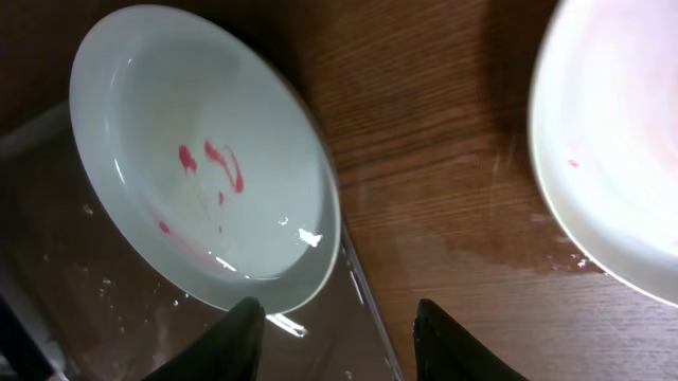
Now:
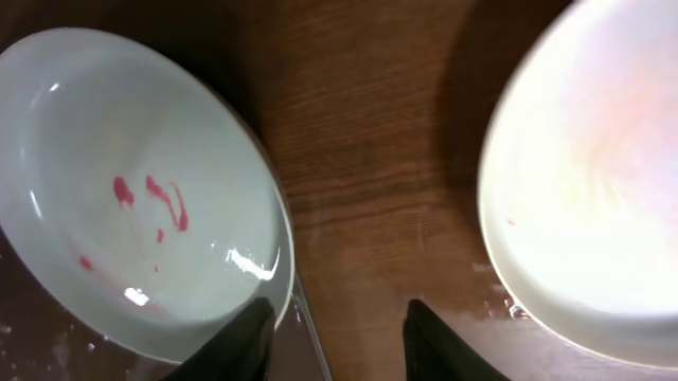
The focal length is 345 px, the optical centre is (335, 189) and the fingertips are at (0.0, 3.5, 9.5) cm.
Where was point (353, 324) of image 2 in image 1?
[404, 281]
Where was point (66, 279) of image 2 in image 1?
[151, 243]
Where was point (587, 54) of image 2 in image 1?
out of view
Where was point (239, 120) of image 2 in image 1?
[286, 83]
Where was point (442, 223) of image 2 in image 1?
[494, 172]
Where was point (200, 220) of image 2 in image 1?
[254, 182]
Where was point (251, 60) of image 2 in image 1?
[290, 20]
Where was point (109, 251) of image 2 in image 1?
[181, 215]
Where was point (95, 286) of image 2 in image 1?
[174, 248]
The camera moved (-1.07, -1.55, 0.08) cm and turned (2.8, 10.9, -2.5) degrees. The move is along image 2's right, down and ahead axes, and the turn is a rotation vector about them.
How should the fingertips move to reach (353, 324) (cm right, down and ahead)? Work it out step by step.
Same point in image 1: (404, 281)
Lens distortion: small
Corrected for the turn = (404, 281) rotated by (-2.8, -10.9, 2.5) degrees = (334, 299)
Parallax in y = 299 - 324 = -25 px
Pixels from centre = 299 - 189 = 110 px
Depth = (focal length * move down - pixels from centre * move ahead) / parallax = (345 * (-1.55) - 110 * 0.08) / (-25) = (-534.75 - 8.8) / (-25) = -543.55 / (-25) = 21.7 cm
Right of the camera = (x - centre x) * depth / focal length = (353 - 335) * 21.7 / 345 = 1.1 cm
Down from the camera = (y - centre y) * depth / focal length = (324 - 189) * 21.7 / 345 = 8.5 cm
From the fingertips = (right, down, depth) - fingertips = (1.1, 8.5, 21.7) - (0.0, 3.5, 9.5) = (1.1, 5.0, 12.2) cm
Between the fingers? no
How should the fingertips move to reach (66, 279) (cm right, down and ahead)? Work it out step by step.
Same point in image 1: (151, 243)
Lens distortion: small, but the point shifts too little to triangulate reliably
Depth: about 21.6 cm
Right of the camera: about -17.1 cm
Down from the camera: about 5.8 cm
From the fingertips = (right, down, depth) - fingertips = (-17.1, 5.8, 21.6) - (0.0, 3.5, 9.5) = (-17.1, 2.3, 12.1) cm
Between the fingers? no
